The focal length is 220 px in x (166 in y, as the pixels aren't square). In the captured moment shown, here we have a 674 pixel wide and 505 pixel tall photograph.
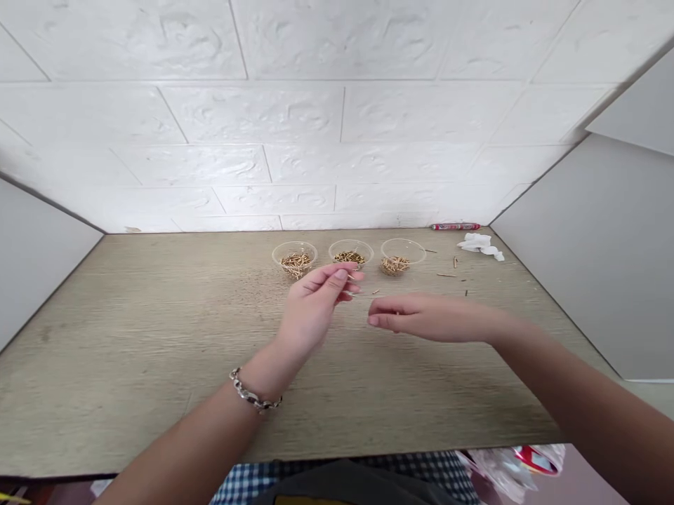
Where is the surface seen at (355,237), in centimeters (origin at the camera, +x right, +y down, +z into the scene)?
(3.6, -4.0, 45.5)

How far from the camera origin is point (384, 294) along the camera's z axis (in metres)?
0.353

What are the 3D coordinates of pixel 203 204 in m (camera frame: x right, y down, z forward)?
(-0.236, -0.110, 0.377)

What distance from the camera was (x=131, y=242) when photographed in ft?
1.349

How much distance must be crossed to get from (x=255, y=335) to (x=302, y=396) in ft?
0.346

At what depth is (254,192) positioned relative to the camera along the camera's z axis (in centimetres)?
36.3

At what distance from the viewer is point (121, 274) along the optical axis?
0.348 meters

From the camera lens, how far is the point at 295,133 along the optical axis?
0.282 meters

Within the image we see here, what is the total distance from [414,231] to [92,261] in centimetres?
61.7

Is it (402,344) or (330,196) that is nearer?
(402,344)

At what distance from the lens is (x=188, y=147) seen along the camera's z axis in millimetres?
285

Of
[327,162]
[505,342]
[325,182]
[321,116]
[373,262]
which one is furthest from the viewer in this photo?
[373,262]

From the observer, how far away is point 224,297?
328mm

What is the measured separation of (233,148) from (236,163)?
0.025 metres

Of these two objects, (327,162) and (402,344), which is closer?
(402,344)

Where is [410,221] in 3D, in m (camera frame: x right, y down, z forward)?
(0.151, -0.085, 0.472)

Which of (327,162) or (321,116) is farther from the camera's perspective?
(327,162)

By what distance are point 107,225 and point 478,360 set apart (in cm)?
68.5

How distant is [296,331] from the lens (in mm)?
199

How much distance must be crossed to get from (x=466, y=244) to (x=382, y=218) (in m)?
0.168

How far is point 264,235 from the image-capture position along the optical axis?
1.466 ft

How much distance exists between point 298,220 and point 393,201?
0.605ft

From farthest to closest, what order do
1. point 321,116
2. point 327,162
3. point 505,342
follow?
point 327,162, point 321,116, point 505,342
